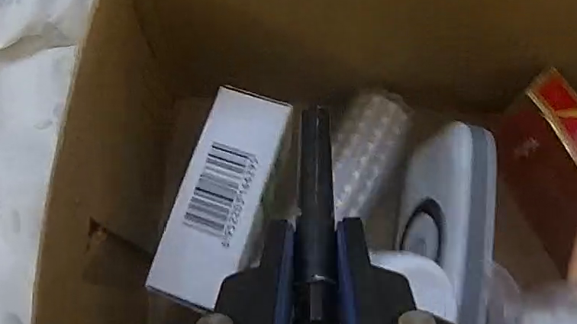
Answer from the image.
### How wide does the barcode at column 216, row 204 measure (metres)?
0.016 metres

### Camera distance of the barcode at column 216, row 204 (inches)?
6.0 inches

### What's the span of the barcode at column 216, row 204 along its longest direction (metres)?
0.031 metres

